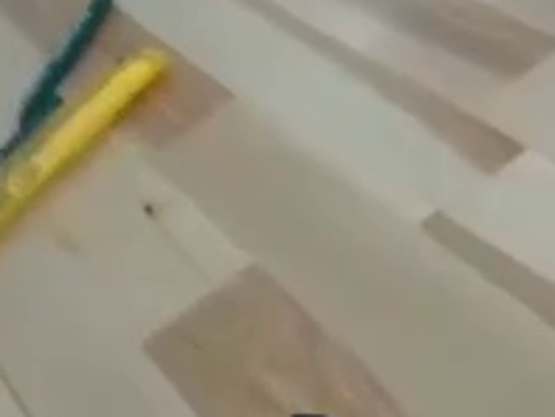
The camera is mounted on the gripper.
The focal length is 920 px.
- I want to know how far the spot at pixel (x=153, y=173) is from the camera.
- That's 0.344 m.
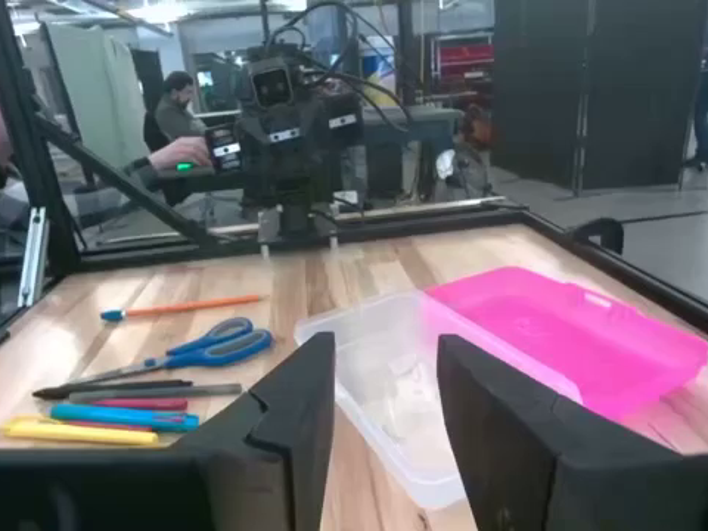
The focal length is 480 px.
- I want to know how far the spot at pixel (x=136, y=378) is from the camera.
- That's 0.442 m.
